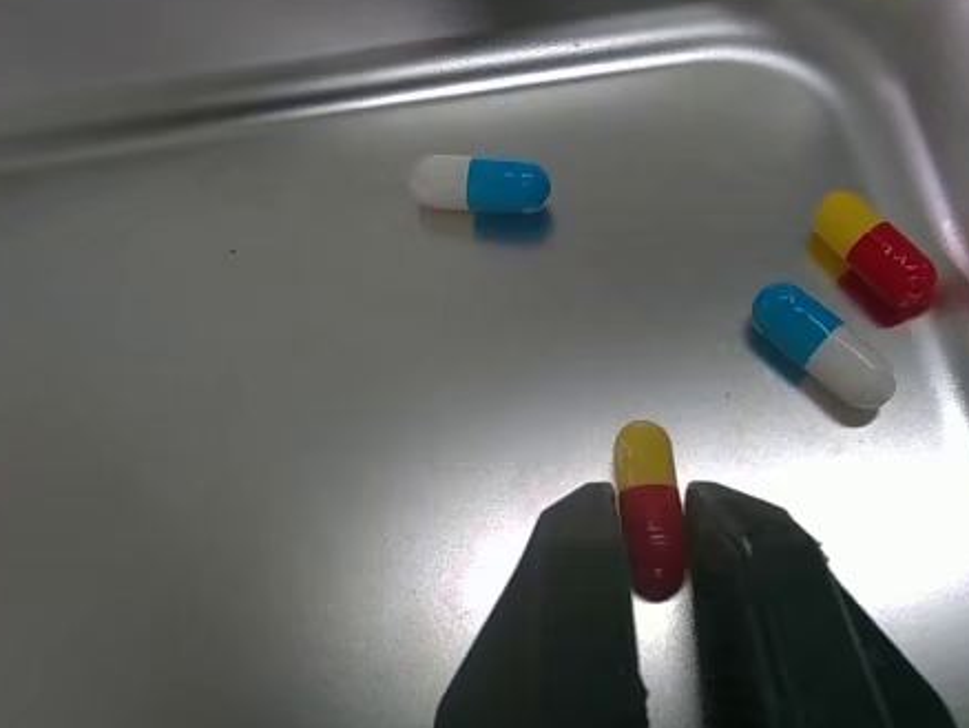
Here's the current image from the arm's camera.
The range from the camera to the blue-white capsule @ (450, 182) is 11.8 cm.
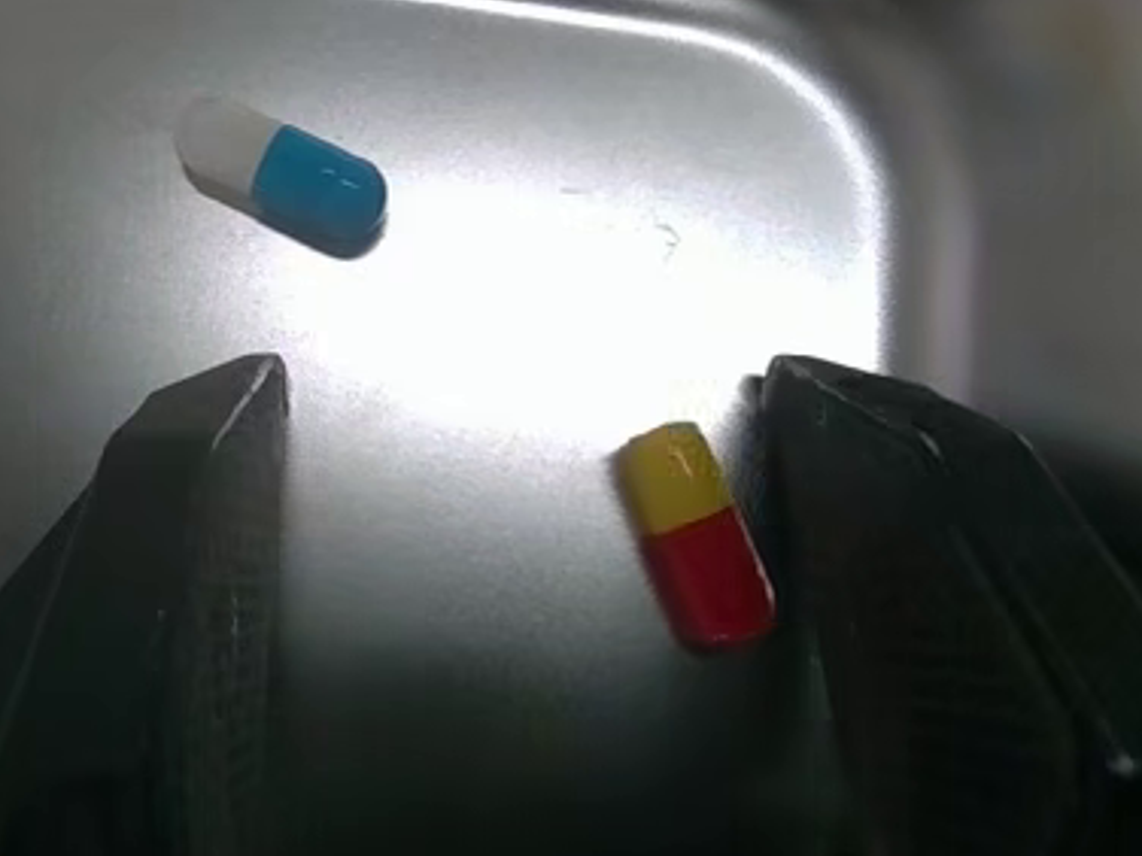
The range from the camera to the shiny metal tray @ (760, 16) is 11.1 cm.
